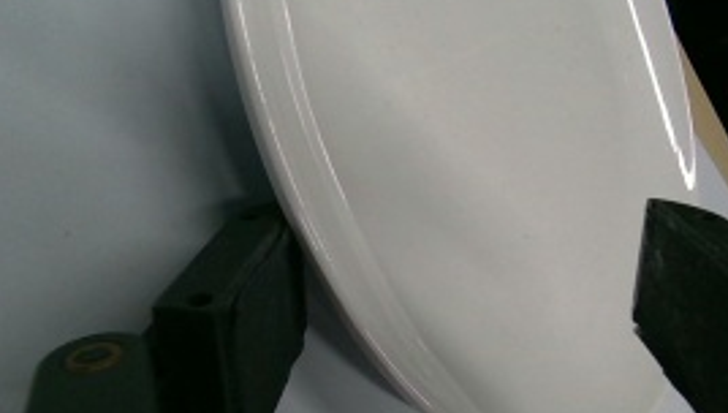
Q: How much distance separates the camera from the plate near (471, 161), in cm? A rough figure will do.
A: approximately 15cm
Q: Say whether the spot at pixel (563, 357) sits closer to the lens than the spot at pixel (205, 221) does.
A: nope
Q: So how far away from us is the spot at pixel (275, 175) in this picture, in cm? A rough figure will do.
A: approximately 9cm
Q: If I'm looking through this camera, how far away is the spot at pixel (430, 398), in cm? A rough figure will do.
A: approximately 10cm
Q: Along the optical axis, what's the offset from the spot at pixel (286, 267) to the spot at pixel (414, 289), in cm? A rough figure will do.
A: approximately 4cm
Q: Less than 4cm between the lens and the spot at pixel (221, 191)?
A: nope
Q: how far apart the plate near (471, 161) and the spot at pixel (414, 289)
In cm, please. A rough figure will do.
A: approximately 4cm
